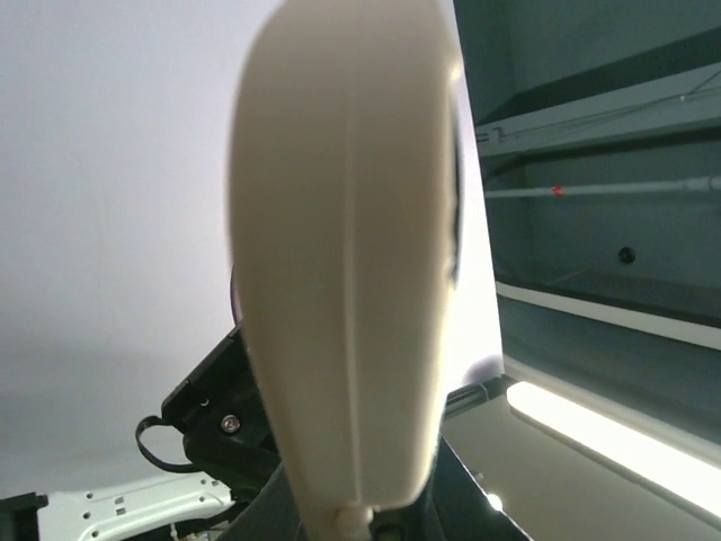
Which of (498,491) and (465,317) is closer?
(498,491)

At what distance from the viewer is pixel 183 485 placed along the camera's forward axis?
18.68 inches

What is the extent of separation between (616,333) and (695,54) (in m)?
1.537

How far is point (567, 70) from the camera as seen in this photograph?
2.701 meters

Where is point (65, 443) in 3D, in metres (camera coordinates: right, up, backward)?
(-0.451, -0.255, -0.657)

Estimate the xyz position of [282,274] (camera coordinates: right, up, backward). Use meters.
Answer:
(-0.012, 0.000, -0.062)

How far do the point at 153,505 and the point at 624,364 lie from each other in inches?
114.06

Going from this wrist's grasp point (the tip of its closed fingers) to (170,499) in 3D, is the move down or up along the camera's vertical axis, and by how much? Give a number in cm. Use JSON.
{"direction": "down", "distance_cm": 19.9}

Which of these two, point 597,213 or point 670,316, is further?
point 597,213

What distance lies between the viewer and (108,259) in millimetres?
653

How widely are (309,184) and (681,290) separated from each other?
291.1 cm

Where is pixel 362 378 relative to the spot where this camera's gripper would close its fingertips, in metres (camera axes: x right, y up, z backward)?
(-0.001, 0.020, 0.033)

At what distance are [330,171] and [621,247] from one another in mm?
2995

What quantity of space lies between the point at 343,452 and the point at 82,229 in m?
0.708

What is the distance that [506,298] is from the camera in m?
3.165

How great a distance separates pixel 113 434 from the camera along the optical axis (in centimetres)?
68.4

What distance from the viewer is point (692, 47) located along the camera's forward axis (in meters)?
2.101

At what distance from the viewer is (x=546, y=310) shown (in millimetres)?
3122

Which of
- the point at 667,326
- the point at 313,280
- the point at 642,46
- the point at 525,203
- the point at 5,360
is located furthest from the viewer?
the point at 525,203

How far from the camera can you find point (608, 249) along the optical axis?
8.858 feet

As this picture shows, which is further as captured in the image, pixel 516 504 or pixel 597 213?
pixel 597 213

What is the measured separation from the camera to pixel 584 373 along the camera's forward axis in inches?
115.76

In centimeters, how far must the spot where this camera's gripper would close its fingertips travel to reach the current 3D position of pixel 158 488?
46.1

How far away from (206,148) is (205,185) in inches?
2.30

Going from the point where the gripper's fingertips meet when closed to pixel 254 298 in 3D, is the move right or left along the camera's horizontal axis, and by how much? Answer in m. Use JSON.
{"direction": "left", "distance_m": 0.017}

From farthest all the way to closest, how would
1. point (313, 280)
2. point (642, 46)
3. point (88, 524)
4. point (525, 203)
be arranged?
1. point (525, 203)
2. point (642, 46)
3. point (88, 524)
4. point (313, 280)

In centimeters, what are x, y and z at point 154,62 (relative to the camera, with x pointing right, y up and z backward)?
(-31.4, 31.6, -65.2)
